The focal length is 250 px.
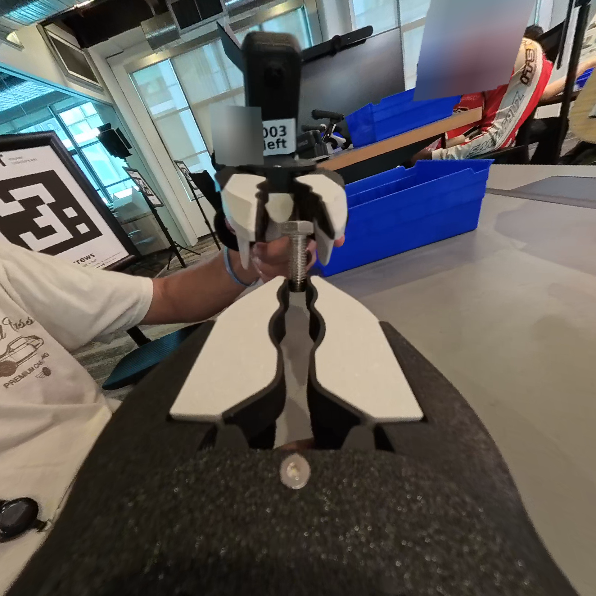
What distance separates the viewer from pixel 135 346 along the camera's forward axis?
2.023 m

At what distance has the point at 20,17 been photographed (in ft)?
7.595

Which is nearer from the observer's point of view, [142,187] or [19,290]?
[19,290]

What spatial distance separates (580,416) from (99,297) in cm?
54.2

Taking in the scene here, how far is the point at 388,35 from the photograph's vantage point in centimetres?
308.6

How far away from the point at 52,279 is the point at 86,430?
213 millimetres

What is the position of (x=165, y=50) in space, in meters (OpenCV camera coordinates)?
(-1.965, -3.674, 3.711)

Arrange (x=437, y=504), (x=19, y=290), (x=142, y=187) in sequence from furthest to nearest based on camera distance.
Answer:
1. (x=142, y=187)
2. (x=19, y=290)
3. (x=437, y=504)

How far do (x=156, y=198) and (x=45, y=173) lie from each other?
1630mm

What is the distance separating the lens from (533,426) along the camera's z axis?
6.42 inches

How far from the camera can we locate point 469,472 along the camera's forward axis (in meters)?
0.053

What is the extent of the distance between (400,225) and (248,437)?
397 mm

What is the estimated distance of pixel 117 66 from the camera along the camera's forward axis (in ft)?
12.147

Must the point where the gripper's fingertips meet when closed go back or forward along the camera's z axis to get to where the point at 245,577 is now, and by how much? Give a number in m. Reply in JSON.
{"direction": "back", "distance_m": 0.106}

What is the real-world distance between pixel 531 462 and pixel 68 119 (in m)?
5.840

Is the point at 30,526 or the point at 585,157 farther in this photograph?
the point at 585,157

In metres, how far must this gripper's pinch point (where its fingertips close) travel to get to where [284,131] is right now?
0.163

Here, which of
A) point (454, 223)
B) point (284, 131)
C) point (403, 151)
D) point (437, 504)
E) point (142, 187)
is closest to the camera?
point (437, 504)

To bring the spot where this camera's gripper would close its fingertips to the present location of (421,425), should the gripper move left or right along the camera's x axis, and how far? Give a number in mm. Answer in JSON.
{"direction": "right", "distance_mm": 31}

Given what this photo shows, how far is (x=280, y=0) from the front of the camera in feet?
10.995

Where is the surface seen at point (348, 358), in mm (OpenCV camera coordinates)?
(16, 19, 79)

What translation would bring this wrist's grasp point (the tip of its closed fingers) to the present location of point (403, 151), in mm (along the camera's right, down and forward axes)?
(323, -437, 621)

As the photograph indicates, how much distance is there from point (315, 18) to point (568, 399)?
18.327 feet

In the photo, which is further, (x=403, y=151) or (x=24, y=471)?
(x=403, y=151)

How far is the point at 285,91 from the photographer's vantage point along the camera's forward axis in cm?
20.0

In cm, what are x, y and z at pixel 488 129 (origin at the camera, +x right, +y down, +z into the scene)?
(80.2, -71.0, 105.3)

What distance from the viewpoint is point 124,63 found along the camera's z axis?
369.1cm
